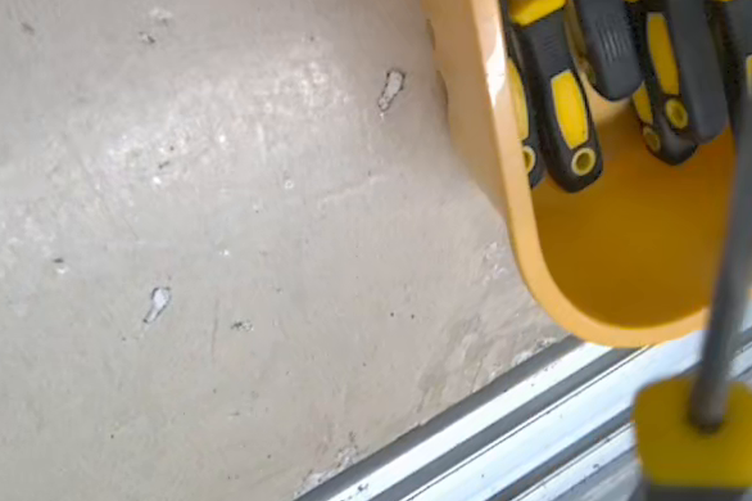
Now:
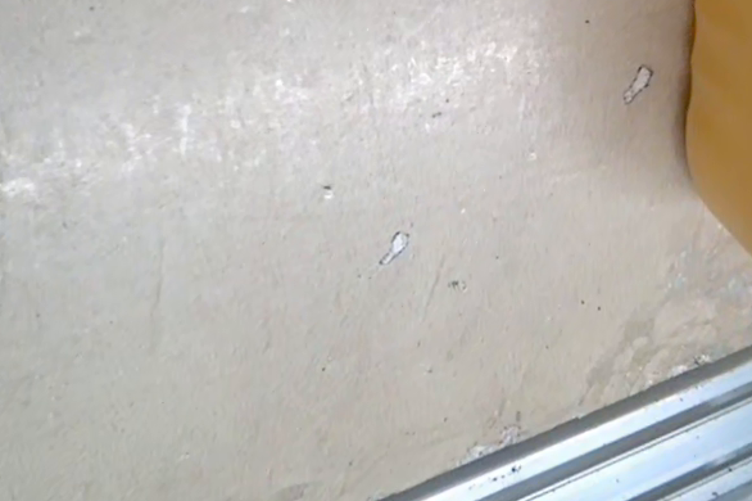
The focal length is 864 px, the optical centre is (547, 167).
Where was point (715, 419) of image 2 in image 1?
[577, 396]
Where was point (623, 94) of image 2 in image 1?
[374, 102]
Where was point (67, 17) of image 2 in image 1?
out of view
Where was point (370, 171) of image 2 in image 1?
[101, 236]
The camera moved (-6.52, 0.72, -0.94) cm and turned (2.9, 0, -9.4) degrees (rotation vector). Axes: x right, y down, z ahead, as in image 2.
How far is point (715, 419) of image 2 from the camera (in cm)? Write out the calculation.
Same point in image 1: (577, 396)
Lens distortion: small, but non-square pixels can throw off triangulation
Depth by eye ≈ 31.4 cm
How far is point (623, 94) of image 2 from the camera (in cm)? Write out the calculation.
Same point in image 1: (374, 102)
Lens distortion: small
Corrected for the turn = (374, 102) rotated by (-2.9, 0, 9.4) degrees = (384, 118)
Shift in x = 384 - 623 = -239 px
Pixels from centre = 384 - 547 = -163 px
Depth = (focal length * move right - pixels from centre * move ahead) / shift = (864 * (-6.52) - (-163) * (-0.94)) / (-239) = (-5633.28 - 153.22) / (-239) = -5786.5 / (-239) = 24.2 cm
